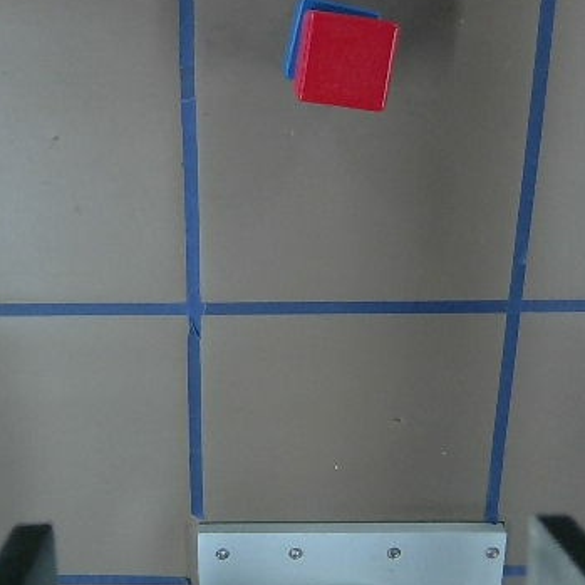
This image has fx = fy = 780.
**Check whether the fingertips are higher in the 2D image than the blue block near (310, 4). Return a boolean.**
False

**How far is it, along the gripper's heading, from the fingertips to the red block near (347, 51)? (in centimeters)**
28.6 centimeters

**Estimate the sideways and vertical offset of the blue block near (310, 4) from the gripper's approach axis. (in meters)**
Right 0.036 meters; up 0.174 meters

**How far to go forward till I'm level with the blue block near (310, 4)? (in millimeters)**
331 millimeters

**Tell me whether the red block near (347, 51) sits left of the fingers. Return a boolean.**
False

